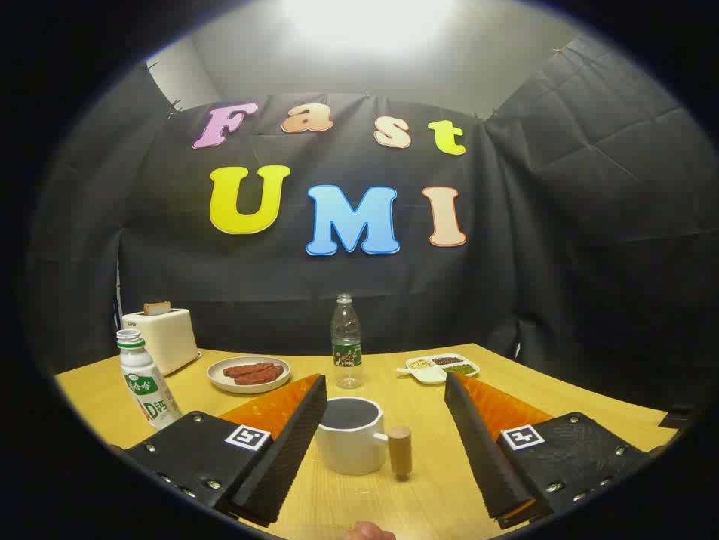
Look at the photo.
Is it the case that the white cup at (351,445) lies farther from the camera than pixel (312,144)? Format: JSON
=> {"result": false}
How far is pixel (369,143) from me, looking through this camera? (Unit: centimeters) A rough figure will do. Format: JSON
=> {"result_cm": 94}
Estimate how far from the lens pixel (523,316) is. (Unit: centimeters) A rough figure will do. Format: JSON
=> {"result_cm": 84}
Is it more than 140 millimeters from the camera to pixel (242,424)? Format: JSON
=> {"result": false}
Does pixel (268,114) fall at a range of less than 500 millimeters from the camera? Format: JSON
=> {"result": false}
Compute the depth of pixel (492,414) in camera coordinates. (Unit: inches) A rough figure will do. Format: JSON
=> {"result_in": 3}
